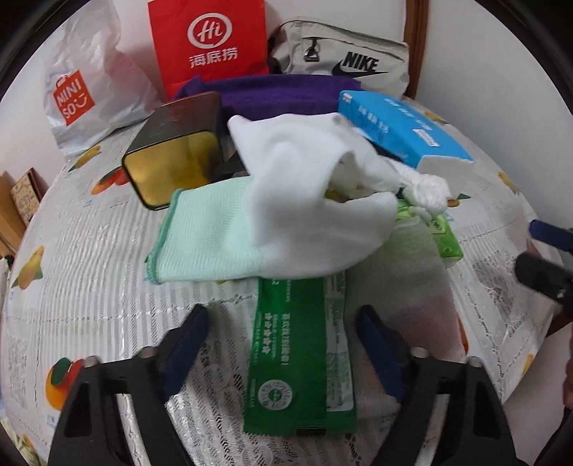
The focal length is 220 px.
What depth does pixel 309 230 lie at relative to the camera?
90 mm

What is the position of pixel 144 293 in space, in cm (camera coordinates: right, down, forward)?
(-9.3, 3.0, 12.5)

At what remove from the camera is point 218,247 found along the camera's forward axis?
110 millimetres

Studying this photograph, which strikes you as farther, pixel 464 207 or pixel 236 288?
pixel 464 207

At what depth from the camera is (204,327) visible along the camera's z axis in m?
0.106

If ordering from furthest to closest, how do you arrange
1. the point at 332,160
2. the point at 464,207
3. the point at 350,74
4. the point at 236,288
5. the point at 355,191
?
the point at 350,74 > the point at 464,207 > the point at 236,288 > the point at 355,191 > the point at 332,160

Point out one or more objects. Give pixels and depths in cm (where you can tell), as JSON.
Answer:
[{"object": "green wipes packet", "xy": [301, 351], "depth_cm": 10.5}, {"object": "white sock", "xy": [304, 201], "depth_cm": 8.5}, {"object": "mint green sock", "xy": [204, 240], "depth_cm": 11.0}, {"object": "dark gold tin", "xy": [176, 151], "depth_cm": 13.4}, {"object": "clear plastic bag", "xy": [412, 272]}]

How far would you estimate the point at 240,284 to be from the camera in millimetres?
131

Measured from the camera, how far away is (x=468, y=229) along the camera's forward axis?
6.20 inches

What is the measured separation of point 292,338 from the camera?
109 mm

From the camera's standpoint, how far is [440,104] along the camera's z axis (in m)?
0.447

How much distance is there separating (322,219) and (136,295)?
0.425 ft

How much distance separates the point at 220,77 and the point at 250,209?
1.415 ft

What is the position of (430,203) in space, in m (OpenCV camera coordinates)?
(0.087, -0.027, 0.106)

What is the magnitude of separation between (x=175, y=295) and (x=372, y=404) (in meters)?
0.133

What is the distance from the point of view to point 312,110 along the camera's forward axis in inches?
9.26

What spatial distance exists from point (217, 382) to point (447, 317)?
5.46 inches

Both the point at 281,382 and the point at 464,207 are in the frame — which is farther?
the point at 464,207
